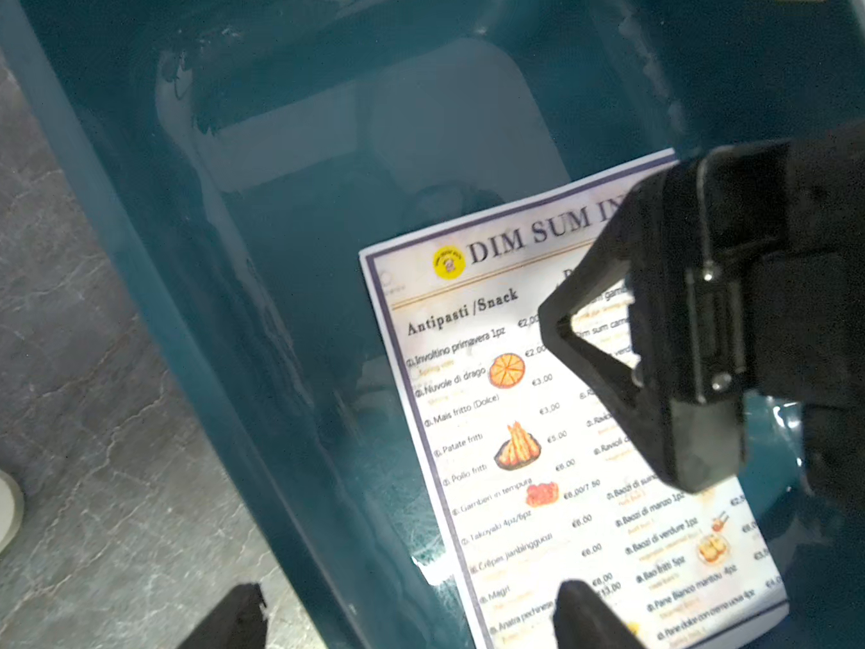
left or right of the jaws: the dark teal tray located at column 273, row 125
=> With the gripper as reference, the dark teal tray sits to the left.
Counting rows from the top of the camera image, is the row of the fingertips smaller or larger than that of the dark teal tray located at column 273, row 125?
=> The row number is larger for the fingertips.
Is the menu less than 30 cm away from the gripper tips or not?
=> yes
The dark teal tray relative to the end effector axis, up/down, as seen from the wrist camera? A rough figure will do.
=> In the gripper frame, the vertical correction needed to align with the dark teal tray is 9 cm up.
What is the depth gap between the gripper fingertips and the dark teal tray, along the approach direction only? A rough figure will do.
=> The forward distance from the fingertips along the tool axis to the dark teal tray is 13 cm.
